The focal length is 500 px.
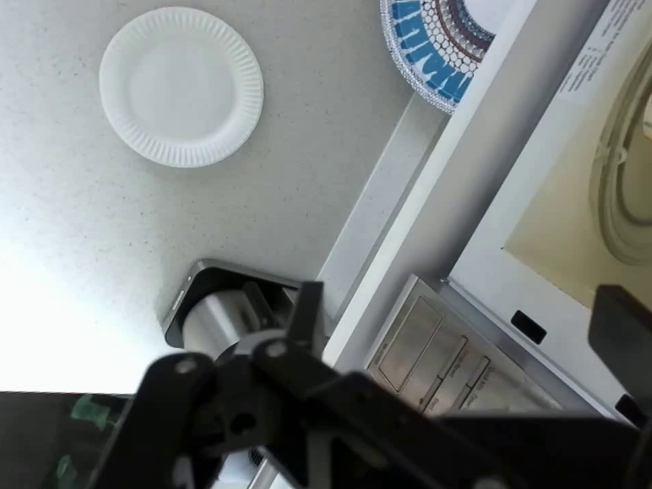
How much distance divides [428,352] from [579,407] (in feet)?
0.343

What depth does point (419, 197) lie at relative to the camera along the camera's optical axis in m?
0.374

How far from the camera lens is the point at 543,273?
0.344 meters

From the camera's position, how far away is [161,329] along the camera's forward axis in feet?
3.074

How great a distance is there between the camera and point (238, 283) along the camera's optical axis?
0.939 metres

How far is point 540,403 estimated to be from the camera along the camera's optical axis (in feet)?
0.936

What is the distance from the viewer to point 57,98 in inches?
27.23

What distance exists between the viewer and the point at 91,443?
1269 mm

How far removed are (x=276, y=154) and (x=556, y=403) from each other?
0.678 metres

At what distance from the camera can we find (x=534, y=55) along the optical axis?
1.143 ft

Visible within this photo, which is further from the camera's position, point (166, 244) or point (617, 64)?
point (166, 244)

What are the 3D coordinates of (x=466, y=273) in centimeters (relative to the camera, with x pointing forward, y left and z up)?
(38.2, -11.0, -2.3)

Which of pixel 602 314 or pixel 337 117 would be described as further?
pixel 337 117

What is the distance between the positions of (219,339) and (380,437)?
809 mm

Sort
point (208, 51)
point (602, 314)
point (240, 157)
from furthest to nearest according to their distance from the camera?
point (240, 157) > point (208, 51) > point (602, 314)

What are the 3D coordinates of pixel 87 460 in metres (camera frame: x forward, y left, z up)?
(1.272, 0.583, -0.530)

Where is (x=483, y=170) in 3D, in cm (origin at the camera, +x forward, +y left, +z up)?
(37.8, -12.2, 5.8)

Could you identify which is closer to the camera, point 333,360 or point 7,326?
point 333,360

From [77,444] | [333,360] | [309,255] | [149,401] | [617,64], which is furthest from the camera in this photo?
[77,444]

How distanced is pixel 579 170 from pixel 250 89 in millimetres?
560

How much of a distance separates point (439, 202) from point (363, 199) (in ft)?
2.072

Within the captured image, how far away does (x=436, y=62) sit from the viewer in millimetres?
784

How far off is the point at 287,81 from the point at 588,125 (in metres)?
0.568
